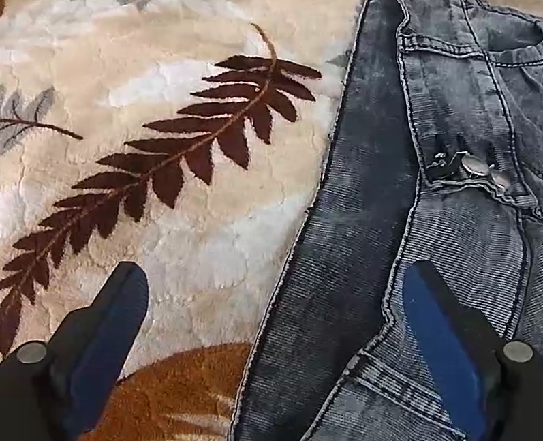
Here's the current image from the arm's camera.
Query: Which object, the leaf-print blanket at 58,92 or the spot at 474,317, has more distance to the camera?
Result: The leaf-print blanket at 58,92
Query: For the log: distance between the spot at 109,51 and the spot at 351,406? A rough figure will do. Write numbers in words.
Result: Two hundred forty-one millimetres
Query: Taking 100 millimetres as the threshold, is the spot at 277,75 beyond it from the camera?
Result: Yep
Query: Quick check: how far is the leaf-print blanket at 58,92 from the spot at 402,345? A rough figure will do. Write numbers in words.
Result: Two hundred thirty-three millimetres
Query: What depth would a depth sensor at the camera report for the spot at 402,345? A rough figure will do. Write numbers in words.
Result: One hundred fifty-eight millimetres
Query: I want to know how far the spot at 351,406 is from the camera. A rough figure will do. Write numbers in words.
Result: One hundred forty-nine millimetres
Query: What's the distance from my viewpoint to the spot at 353,11? A rough figure will do. Write numbers in words.
Result: Two hundred sixty-nine millimetres
Query: Quick one: depth of the spot at 109,51? A rough figure will do. Write numbers in words.
Result: Two hundred thirty-nine millimetres
